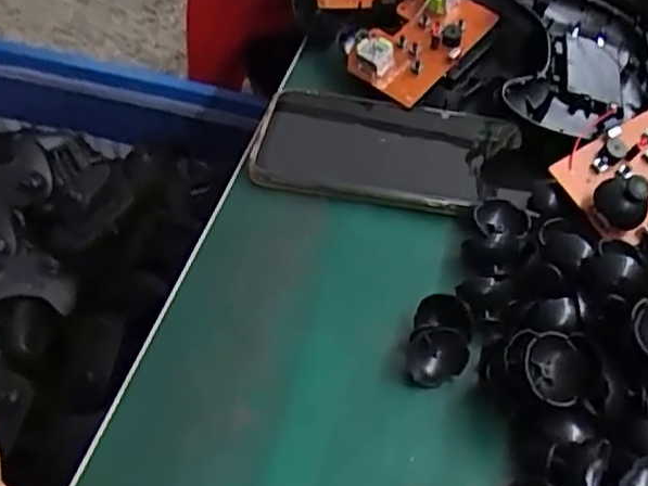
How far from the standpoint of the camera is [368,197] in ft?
1.242

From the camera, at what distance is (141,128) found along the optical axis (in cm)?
109.5

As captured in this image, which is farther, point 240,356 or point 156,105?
point 156,105

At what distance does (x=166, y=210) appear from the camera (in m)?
0.939

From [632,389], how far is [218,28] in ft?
3.649

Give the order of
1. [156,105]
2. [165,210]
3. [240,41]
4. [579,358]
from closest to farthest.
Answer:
1. [579,358]
2. [165,210]
3. [156,105]
4. [240,41]

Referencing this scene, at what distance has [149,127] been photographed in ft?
3.572

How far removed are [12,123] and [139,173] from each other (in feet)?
0.853

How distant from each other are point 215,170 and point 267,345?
781 millimetres

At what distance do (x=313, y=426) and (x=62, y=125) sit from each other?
969 millimetres

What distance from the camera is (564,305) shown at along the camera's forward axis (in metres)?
0.306

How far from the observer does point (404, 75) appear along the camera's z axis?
1.413ft

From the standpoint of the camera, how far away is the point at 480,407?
299 mm

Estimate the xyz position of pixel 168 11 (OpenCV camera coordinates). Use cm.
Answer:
(-45.4, -68.2, 213.7)

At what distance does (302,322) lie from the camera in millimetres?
333

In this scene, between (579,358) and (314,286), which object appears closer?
(579,358)

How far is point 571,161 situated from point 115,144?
912 millimetres

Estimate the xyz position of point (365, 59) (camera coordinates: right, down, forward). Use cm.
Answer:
(2.5, -11.0, 42.8)

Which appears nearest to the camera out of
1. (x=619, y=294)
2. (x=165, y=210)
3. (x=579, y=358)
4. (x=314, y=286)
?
(x=579, y=358)

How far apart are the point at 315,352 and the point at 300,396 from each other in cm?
2.4

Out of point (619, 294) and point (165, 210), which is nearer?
point (619, 294)

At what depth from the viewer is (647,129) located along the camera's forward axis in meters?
0.376

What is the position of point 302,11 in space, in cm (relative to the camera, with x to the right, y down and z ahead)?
(-1.4, -15.5, 48.1)
